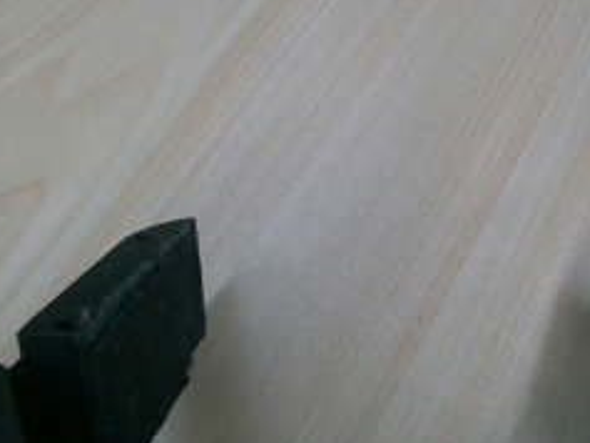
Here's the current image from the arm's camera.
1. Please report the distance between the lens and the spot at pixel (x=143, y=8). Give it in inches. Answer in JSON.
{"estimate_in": 6.0}
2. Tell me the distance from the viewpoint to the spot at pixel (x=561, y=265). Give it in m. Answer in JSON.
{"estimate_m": 0.106}
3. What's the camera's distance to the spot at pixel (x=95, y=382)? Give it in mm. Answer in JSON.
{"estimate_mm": 65}
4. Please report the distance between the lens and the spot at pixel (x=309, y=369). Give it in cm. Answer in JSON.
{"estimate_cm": 10.4}
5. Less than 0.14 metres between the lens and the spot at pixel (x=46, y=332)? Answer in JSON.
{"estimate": true}
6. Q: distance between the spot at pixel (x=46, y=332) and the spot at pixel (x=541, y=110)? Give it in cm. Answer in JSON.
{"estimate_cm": 11.2}
